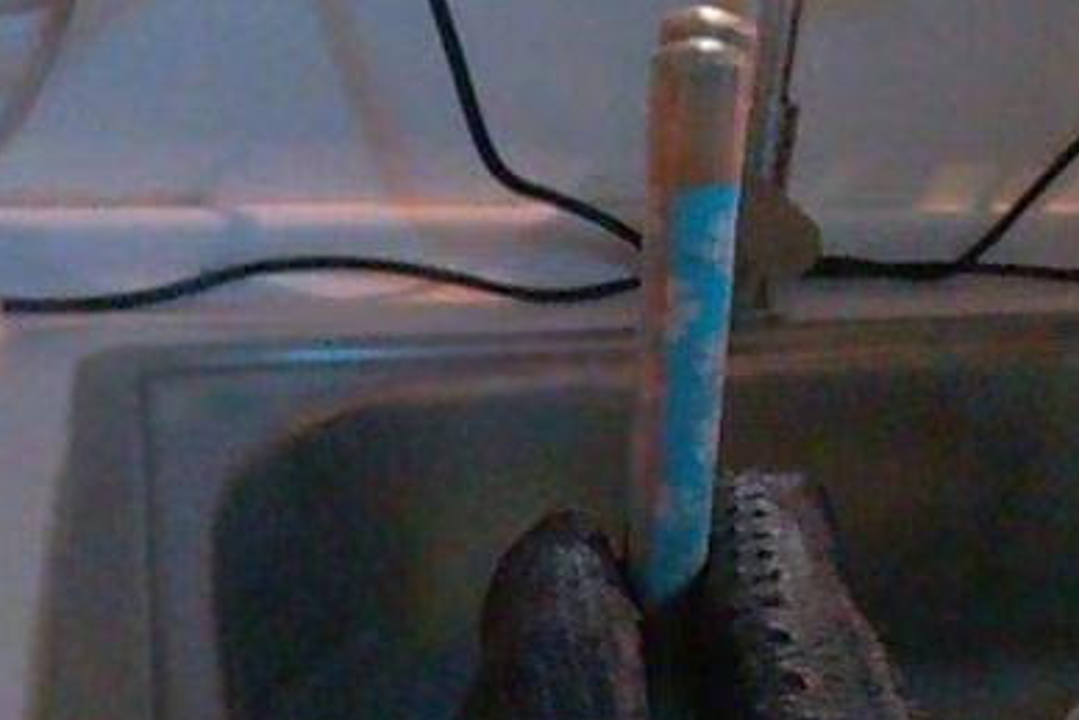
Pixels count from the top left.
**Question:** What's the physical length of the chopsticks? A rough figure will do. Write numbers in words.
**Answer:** four centimetres

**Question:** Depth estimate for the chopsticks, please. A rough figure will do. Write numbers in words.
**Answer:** eight centimetres

